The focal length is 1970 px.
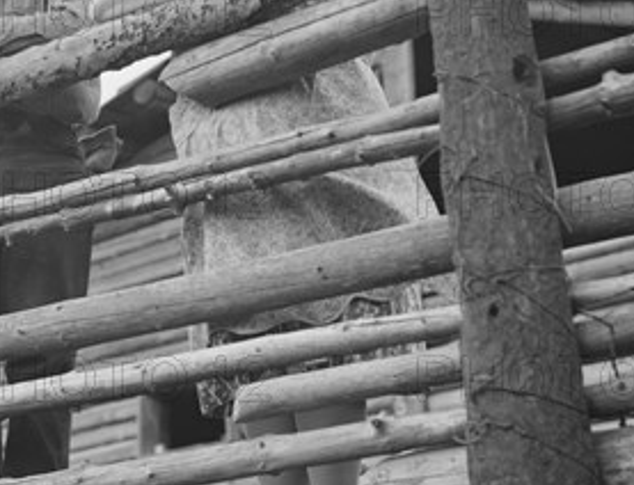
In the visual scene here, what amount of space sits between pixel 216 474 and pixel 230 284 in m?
0.41

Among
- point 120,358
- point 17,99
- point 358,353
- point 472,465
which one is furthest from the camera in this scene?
point 120,358

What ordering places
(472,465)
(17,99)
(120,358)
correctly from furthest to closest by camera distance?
(120,358)
(17,99)
(472,465)

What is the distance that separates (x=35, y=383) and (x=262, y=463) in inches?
26.4

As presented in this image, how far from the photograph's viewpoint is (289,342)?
4303 millimetres

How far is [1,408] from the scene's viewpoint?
4.62 m

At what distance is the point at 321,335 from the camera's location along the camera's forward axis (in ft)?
14.0

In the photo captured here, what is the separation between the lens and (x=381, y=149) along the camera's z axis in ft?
14.9

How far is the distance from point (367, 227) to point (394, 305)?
22cm

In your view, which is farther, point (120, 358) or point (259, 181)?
point (120, 358)

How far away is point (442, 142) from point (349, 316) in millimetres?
983

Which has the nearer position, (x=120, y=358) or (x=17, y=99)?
(x=17, y=99)

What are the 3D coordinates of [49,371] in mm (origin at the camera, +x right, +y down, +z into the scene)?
(-691, 335, 5090)

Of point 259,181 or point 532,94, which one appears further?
point 259,181

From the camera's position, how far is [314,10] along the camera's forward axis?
14.9 feet

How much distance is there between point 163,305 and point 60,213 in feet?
2.56

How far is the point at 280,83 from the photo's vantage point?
15.7 ft

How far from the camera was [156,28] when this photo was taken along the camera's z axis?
15.6ft

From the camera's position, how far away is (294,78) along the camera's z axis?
15.6 ft

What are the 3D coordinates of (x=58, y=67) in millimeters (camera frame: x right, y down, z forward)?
(-651, -441, 4940)

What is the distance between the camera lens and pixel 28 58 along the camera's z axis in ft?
16.4

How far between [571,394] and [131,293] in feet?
4.02

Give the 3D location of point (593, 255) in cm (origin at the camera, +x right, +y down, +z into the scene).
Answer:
(105, 5, 763)
